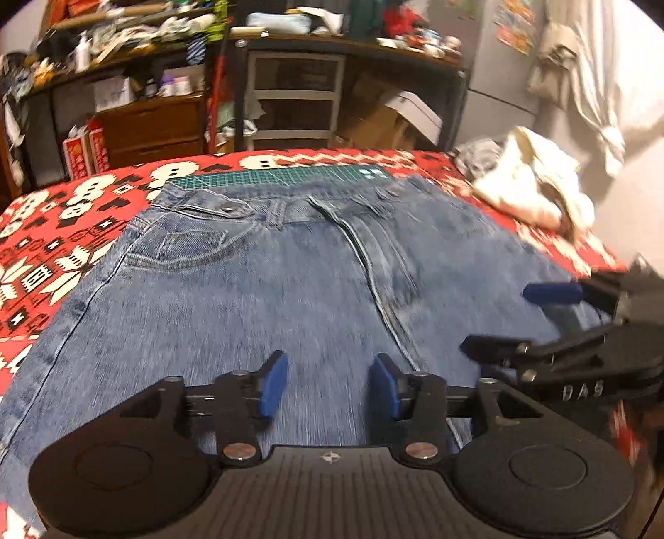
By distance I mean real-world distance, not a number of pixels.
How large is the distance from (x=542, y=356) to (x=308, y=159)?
1.316 ft

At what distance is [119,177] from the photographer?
344 millimetres

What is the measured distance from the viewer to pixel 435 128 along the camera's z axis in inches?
48.53

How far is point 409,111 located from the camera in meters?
1.140

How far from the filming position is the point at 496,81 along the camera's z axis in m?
1.025

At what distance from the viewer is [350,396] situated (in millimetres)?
154

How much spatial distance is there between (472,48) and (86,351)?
5.099 ft

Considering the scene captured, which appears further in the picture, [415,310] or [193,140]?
[193,140]

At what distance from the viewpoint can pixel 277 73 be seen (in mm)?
1179

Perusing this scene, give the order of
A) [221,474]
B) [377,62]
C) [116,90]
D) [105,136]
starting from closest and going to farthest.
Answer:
[221,474] → [116,90] → [105,136] → [377,62]

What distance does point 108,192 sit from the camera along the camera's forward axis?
31.1cm

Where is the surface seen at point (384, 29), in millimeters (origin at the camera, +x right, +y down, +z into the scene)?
(261, -1302, 1120)

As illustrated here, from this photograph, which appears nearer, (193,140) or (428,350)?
(428,350)

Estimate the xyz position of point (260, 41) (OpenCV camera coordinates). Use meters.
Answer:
(-0.248, -0.867, 0.799)

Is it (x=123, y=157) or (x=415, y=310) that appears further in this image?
(x=123, y=157)

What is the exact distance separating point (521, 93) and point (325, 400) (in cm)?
165.9

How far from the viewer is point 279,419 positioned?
14.1 cm

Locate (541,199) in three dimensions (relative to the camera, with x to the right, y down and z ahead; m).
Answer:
(0.278, -0.119, 0.328)

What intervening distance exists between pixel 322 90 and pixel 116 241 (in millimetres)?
1425

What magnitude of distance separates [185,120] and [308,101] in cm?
60.7

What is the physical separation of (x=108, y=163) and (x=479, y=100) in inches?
69.88

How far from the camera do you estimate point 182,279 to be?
0.647 feet

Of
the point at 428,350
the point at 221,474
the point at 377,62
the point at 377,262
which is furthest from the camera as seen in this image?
the point at 377,62
